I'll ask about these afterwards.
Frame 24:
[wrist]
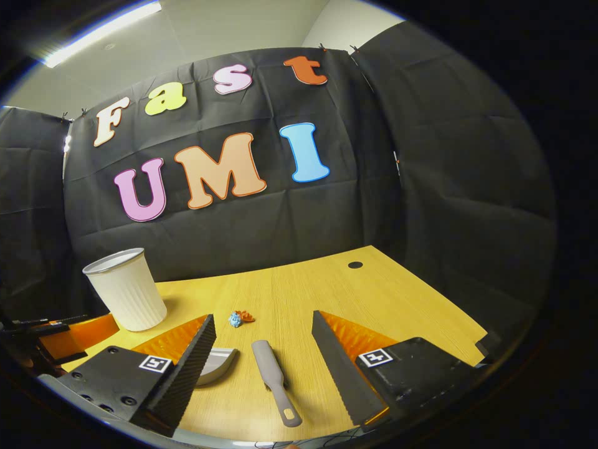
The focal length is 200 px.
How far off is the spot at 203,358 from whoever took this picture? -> 97 millimeters
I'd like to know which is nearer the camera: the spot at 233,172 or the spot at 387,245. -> the spot at 233,172
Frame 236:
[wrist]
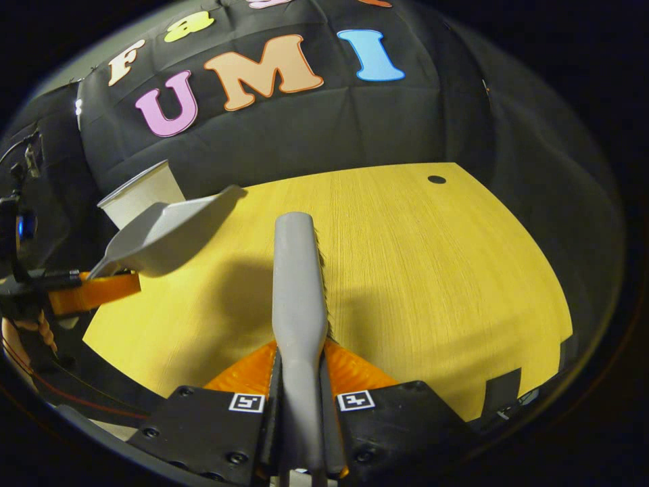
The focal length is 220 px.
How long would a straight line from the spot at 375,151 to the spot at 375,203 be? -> 294 millimeters
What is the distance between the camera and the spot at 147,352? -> 237 millimeters
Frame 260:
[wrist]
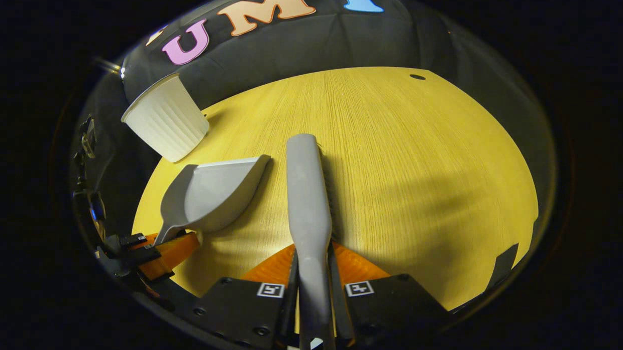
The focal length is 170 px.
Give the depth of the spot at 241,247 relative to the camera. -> 153 millimeters
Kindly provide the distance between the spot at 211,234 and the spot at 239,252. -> 57 millimeters
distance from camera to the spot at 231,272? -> 134 millimeters
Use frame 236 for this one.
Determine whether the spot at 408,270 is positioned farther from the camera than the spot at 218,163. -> nope
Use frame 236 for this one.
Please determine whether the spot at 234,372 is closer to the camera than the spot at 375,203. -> yep
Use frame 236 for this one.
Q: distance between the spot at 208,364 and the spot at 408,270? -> 346 millimeters
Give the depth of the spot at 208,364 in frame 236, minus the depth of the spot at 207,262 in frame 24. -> -610 millimeters
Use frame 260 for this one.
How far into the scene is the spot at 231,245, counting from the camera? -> 156 millimeters
